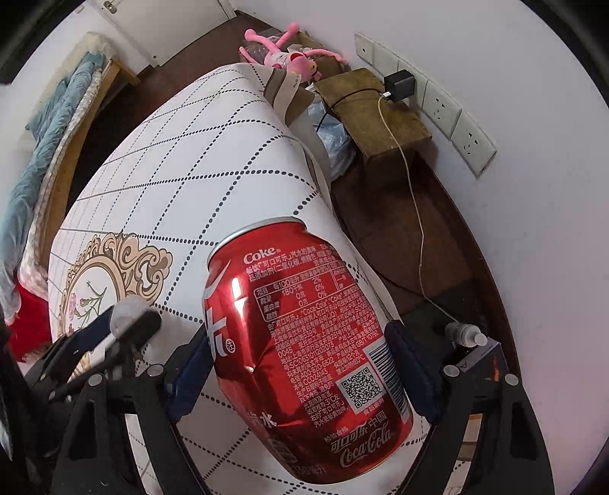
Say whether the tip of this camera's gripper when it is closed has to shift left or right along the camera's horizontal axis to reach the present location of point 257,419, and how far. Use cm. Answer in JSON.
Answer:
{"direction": "left", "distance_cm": 1.9}

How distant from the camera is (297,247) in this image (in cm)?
9.8

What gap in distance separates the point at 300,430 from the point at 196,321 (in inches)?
4.59

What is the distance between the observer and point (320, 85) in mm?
453

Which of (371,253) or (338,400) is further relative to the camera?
(371,253)

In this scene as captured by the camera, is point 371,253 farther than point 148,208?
Yes

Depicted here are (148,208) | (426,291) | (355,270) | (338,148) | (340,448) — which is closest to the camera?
(340,448)

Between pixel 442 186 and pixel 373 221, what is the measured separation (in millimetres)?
200

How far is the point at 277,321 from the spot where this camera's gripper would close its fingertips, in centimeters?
4.9

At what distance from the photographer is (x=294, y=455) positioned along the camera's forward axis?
6.6 centimetres

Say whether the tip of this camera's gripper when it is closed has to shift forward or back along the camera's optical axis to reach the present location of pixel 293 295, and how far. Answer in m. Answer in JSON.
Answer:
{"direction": "back", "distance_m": 0.040}

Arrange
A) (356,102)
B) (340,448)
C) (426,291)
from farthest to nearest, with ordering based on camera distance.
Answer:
(426,291) > (356,102) > (340,448)

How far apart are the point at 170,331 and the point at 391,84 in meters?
0.495

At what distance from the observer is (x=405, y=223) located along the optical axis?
54.6cm

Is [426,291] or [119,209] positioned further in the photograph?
[426,291]

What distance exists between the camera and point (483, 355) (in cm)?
36.3

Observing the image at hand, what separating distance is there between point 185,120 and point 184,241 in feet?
0.505

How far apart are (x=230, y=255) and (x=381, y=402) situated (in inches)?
3.44

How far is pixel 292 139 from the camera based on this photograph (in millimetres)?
190

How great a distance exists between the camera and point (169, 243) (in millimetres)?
175

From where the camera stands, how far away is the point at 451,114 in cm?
29.4

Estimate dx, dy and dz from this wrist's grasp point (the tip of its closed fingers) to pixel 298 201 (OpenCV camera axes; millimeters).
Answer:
(-4, -75, 24)

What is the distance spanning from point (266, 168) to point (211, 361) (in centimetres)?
13.4

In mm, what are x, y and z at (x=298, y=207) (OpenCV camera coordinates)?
(-3, -34, 151)

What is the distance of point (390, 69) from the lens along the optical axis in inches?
14.27

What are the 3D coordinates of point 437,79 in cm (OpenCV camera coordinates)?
(23.4, -31.3, 26.7)

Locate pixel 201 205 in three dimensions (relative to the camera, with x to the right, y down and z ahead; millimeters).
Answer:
(-82, -43, 173)
